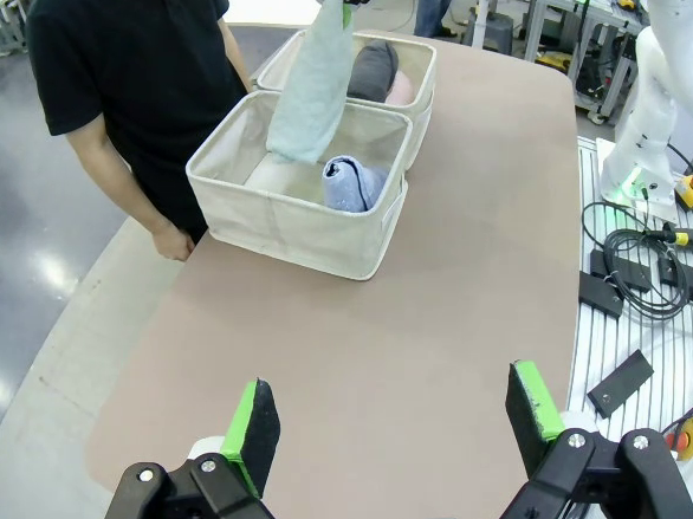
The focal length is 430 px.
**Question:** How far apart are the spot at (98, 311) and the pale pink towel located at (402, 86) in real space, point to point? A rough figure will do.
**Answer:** 1.48 m

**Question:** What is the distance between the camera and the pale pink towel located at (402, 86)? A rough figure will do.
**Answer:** 0.79 m

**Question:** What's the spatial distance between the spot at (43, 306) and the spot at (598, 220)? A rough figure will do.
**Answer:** 2.10 m

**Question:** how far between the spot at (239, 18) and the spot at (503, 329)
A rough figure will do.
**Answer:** 1.19 m

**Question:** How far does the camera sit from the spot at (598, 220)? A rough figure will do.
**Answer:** 0.86 m

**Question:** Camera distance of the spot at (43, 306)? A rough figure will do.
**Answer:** 1.59 m

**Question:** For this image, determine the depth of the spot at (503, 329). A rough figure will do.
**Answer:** 0.57 m

